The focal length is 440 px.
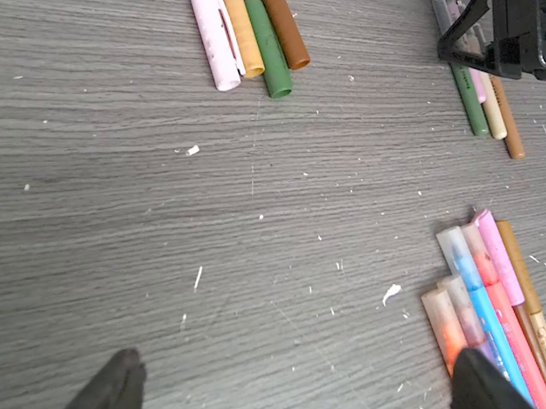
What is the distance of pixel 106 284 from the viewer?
0.199m

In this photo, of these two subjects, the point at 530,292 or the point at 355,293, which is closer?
the point at 355,293

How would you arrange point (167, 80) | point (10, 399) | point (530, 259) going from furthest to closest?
1. point (530, 259)
2. point (167, 80)
3. point (10, 399)

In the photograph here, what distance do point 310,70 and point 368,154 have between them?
0.062m

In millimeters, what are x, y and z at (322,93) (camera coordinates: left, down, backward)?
(-32, -67, -271)

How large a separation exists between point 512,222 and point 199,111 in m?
0.241

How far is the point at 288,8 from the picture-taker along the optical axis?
27.4cm

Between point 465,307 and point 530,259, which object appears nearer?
point 465,307

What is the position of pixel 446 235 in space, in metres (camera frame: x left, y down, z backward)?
(-0.110, 0.016, -0.282)

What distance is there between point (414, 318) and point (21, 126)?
0.734 feet

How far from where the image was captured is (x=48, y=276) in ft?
0.623

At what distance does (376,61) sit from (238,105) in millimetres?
115

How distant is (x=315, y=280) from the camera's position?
0.795ft

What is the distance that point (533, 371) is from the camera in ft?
0.913

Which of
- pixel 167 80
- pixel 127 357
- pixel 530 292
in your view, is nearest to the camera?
pixel 127 357

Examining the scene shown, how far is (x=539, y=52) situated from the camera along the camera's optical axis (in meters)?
0.236

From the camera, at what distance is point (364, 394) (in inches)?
9.52

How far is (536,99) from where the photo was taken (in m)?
0.378

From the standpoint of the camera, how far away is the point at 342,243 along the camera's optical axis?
0.255 meters

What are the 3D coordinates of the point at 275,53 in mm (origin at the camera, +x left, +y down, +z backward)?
(-2, -83, -248)

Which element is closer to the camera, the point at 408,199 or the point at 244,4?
the point at 244,4

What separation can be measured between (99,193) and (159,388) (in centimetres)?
8.1

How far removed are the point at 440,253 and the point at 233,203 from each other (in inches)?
5.55
